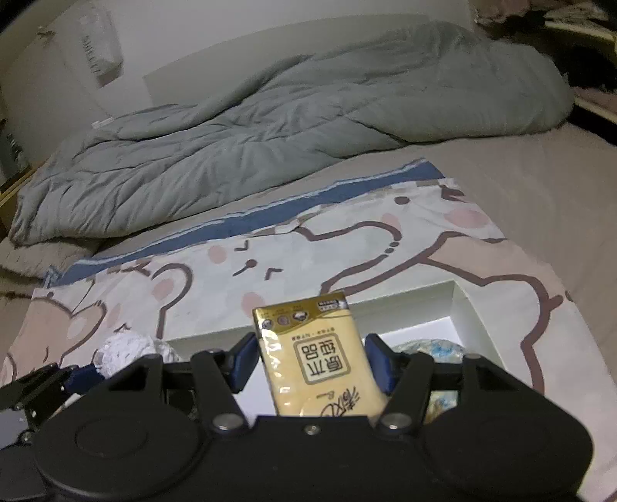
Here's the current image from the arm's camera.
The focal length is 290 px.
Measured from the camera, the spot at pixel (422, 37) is 67cm away.
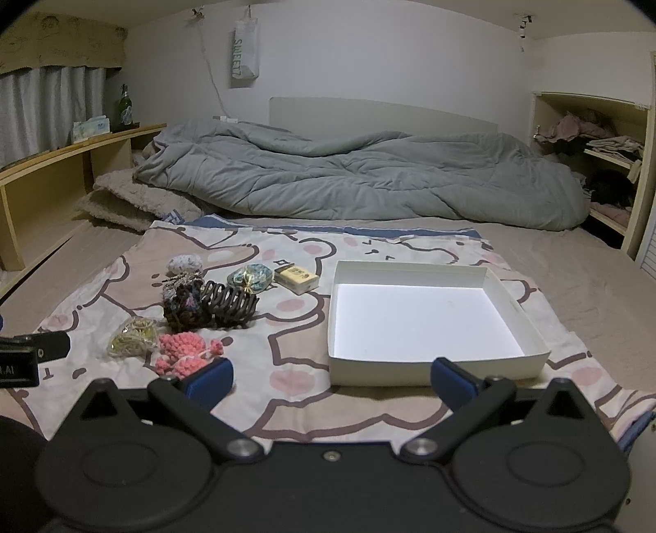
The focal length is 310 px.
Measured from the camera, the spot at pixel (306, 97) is 123cm away.
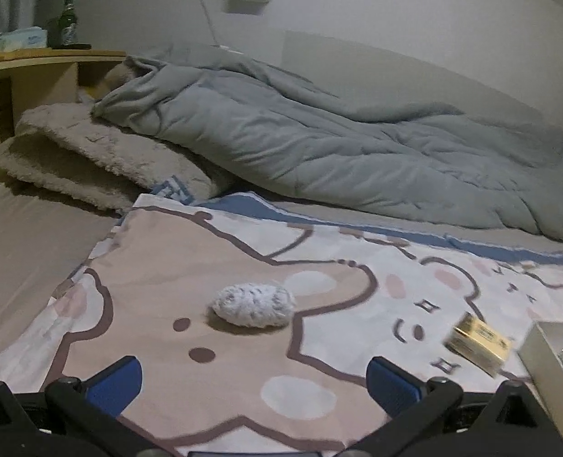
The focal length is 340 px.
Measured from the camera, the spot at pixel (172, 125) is 57cm away.
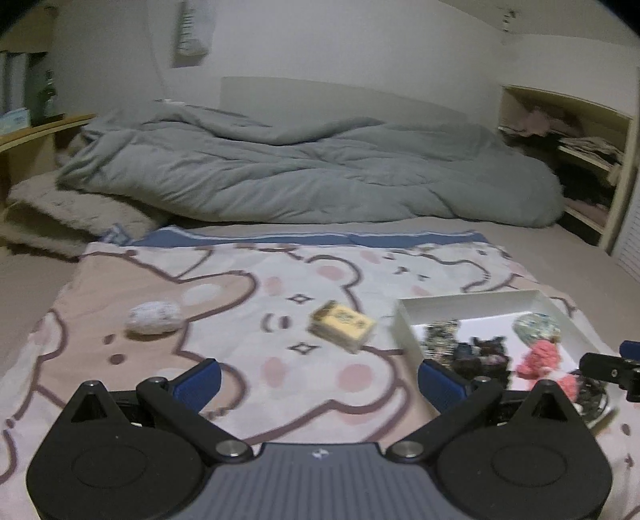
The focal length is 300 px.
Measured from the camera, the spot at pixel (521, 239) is 81cm away.
